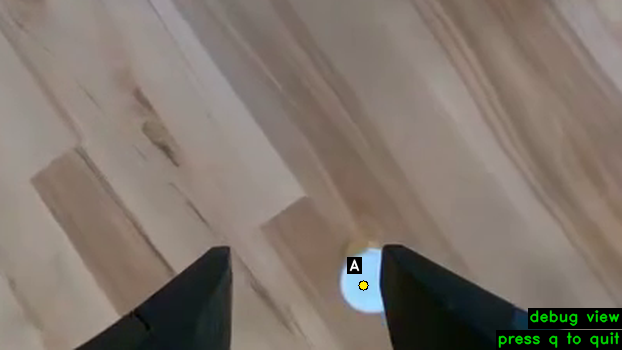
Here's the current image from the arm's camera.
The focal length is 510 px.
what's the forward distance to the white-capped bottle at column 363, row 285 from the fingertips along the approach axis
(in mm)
93 millimetres
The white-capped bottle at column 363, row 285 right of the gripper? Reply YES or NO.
YES
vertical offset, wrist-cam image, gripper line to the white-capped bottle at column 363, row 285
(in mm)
down by 64 millimetres
